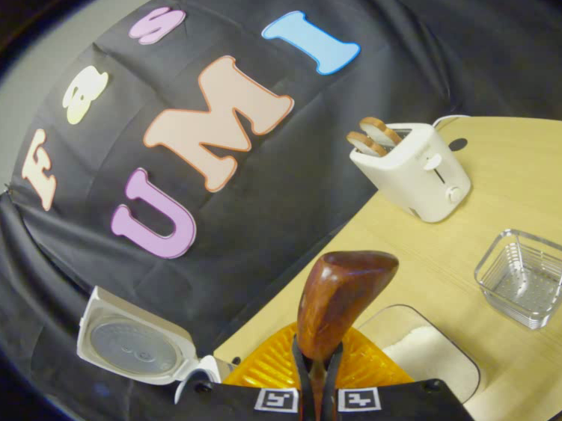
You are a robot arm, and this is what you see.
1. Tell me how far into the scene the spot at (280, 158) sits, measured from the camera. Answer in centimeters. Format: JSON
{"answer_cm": 65.7}
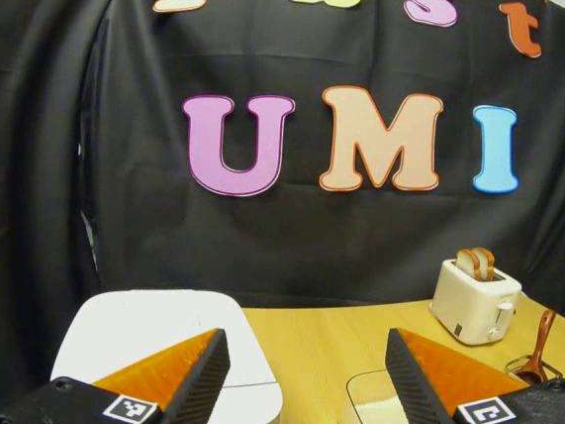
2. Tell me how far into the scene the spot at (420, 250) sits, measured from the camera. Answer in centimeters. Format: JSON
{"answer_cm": 83.1}
